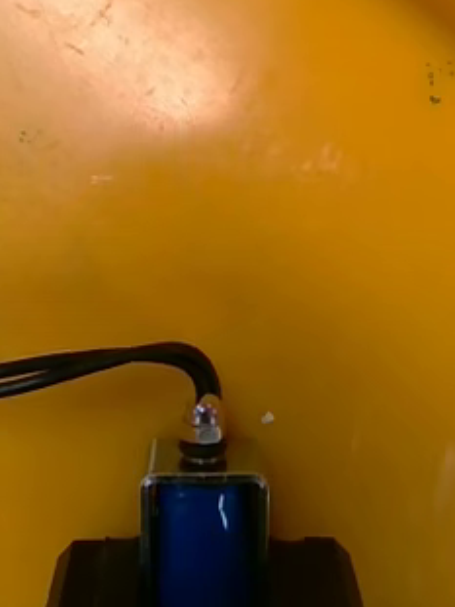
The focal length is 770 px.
From this vantage point, how far off is the point at (323, 202), in cm? 11.0
Next, the distance between the point at (84, 88) and the point at (28, 116). Report lengths in cm. 0.9
What's the depth to the point at (28, 116), in cm? 10.5
